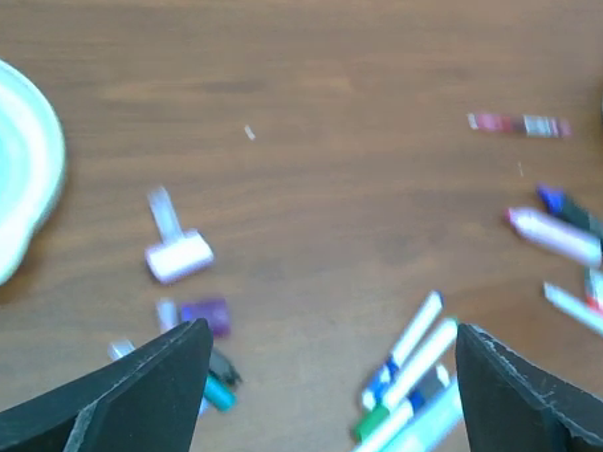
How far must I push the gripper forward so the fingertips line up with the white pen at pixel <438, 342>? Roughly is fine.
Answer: 5 in.
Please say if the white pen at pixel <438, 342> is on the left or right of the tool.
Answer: Right.
